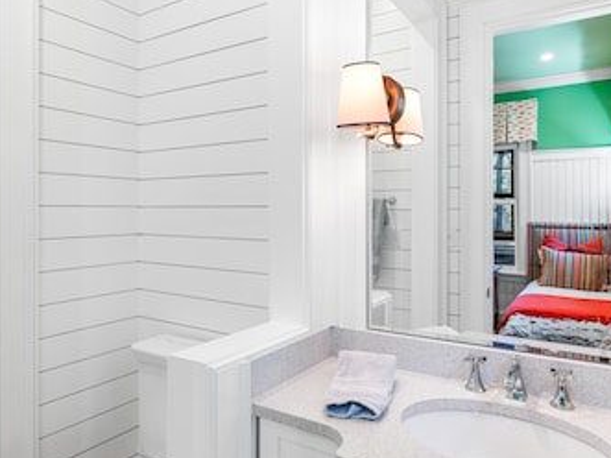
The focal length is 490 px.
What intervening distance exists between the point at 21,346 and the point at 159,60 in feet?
4.09

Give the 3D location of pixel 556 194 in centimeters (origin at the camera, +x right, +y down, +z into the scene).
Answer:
(67, -9, 136)

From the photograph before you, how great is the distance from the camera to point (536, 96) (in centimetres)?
138

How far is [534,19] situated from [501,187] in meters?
0.47

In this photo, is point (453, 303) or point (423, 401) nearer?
point (423, 401)

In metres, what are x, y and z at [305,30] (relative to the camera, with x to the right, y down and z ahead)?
(0.00, -0.60, 1.46)

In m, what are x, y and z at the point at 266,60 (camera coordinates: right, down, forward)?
(-0.15, -0.61, 1.76)

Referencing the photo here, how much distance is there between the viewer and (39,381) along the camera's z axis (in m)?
1.73

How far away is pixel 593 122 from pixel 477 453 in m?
0.89

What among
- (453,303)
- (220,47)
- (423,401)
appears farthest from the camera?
(220,47)

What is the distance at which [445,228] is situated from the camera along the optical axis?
1533 mm

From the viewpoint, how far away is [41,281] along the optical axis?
68.1 inches

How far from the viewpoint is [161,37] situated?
2.03 metres

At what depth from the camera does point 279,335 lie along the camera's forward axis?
1426mm

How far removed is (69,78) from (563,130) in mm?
1693

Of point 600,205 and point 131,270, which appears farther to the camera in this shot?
point 131,270

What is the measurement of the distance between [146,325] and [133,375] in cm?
23

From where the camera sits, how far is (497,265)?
1.44m

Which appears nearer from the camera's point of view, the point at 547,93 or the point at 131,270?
the point at 547,93

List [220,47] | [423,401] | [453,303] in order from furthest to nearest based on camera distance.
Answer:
1. [220,47]
2. [453,303]
3. [423,401]

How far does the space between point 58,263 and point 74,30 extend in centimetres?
90

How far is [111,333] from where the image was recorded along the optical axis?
78.8 inches

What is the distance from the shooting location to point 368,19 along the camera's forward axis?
157 centimetres
